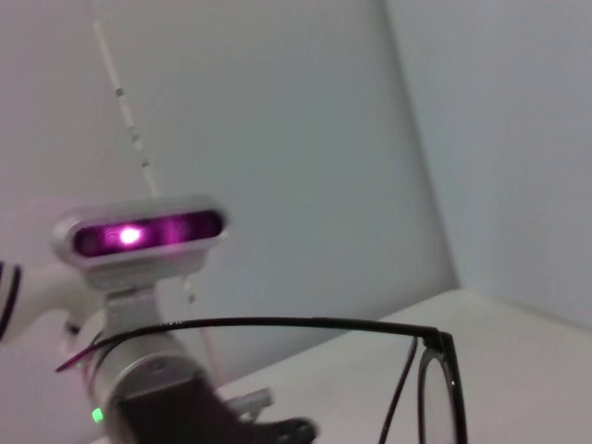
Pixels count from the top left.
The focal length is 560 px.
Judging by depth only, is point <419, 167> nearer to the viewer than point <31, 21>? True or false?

False.

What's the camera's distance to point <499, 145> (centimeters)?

Roughly 65.3 centimetres.

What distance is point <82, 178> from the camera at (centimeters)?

Approximately 67.4 centimetres.

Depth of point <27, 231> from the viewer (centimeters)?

Its depth is about 66.4 centimetres.

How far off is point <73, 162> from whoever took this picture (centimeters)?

66.9 centimetres, roughly.

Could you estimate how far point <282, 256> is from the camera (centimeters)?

It's about 76.4 centimetres away.

